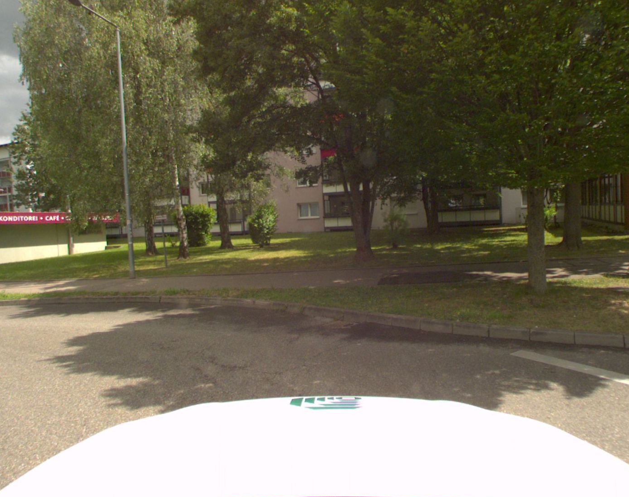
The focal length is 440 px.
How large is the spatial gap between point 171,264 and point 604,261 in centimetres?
1549

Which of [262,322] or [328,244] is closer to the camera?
[262,322]

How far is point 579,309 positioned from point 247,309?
5.94m

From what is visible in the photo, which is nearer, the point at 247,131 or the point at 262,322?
the point at 262,322

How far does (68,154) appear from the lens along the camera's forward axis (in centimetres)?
1701

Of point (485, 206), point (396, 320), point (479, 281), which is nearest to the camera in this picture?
point (396, 320)

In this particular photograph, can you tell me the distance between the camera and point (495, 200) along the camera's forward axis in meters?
32.8

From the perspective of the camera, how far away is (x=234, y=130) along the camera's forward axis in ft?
40.1

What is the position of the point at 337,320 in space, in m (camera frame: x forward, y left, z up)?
(7.64, -0.40, -1.21)

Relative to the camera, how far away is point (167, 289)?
11.6 metres

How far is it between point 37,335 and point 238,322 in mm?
3462

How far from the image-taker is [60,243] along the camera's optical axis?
3228 centimetres

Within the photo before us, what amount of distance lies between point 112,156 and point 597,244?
16900 mm

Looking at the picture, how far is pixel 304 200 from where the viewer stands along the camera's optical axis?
3823 centimetres

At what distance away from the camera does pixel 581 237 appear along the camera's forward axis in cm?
1647

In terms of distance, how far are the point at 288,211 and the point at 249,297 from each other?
97.4 ft

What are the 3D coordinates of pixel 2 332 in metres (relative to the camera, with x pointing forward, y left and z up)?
(8.52, 5.92, -1.55)

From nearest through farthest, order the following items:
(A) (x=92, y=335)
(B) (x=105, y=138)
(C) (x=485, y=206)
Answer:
(A) (x=92, y=335)
(B) (x=105, y=138)
(C) (x=485, y=206)

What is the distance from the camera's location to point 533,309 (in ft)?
21.8

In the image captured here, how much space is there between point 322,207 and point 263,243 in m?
14.2

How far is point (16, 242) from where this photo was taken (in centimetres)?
2953

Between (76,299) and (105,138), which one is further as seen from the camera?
(105,138)

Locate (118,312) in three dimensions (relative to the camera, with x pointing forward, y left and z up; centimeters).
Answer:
(979, 431, -138)
